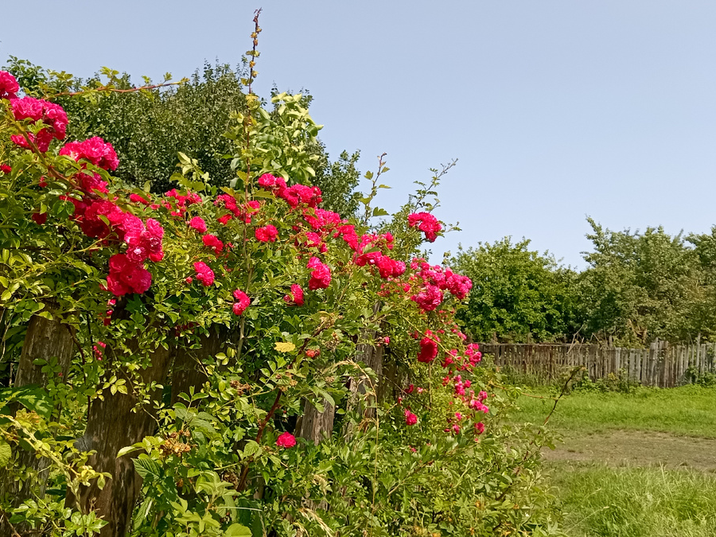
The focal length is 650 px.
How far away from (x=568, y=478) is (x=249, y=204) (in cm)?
457

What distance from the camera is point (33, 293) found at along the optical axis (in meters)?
1.45

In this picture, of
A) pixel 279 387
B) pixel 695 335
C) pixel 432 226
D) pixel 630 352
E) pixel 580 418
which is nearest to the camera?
pixel 279 387

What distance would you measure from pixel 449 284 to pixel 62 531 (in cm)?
220

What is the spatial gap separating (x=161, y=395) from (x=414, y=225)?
179 centimetres

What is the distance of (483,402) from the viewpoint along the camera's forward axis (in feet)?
11.5

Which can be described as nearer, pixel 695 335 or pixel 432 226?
pixel 432 226

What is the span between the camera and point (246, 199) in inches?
85.4

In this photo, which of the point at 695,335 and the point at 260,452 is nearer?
the point at 260,452

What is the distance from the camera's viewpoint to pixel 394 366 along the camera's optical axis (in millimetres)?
3149

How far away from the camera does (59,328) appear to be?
5.02ft

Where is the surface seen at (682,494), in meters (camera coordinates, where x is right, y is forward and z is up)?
(2.34, 4.82, -1.63)

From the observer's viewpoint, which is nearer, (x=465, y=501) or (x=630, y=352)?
(x=465, y=501)

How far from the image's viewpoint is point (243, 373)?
6.75 feet

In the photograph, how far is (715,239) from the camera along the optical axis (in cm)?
3170

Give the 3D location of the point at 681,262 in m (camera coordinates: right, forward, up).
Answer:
(11.71, 24.28, 0.23)

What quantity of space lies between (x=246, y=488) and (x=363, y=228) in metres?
1.18

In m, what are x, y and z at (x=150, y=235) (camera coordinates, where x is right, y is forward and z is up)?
(-0.48, 1.48, 0.08)

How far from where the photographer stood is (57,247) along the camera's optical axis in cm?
146

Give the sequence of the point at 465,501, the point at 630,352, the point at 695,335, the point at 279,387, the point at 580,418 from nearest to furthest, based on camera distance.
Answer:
1. the point at 279,387
2. the point at 465,501
3. the point at 580,418
4. the point at 630,352
5. the point at 695,335

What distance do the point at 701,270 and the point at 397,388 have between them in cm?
2851

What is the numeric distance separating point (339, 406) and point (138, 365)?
1.06m

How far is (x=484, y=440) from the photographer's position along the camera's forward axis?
297cm
